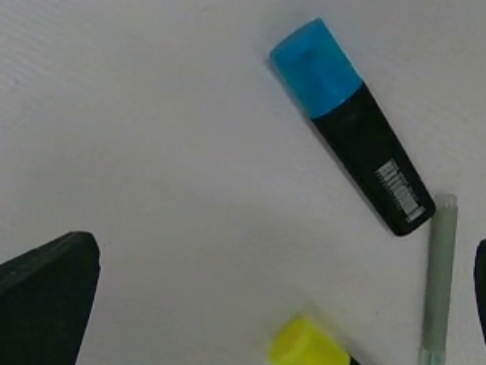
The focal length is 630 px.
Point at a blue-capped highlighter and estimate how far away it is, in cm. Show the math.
Location: (314, 66)
Opposite edges: (330, 147), (380, 112)
Size in pixels = √((380 − 330)² + (147 − 112)²) = 61 px
Physical size ≈ 2.6 cm
Distance from the camera = focal length × physical size / size in pixels = 630 × 2.6 / 61 = 26.9 cm
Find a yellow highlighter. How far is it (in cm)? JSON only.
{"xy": [306, 354], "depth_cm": 28.0}
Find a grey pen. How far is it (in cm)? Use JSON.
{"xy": [445, 221], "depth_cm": 29.7}
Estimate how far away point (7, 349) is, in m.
0.107
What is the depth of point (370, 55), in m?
0.269
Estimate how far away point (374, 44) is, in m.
0.268
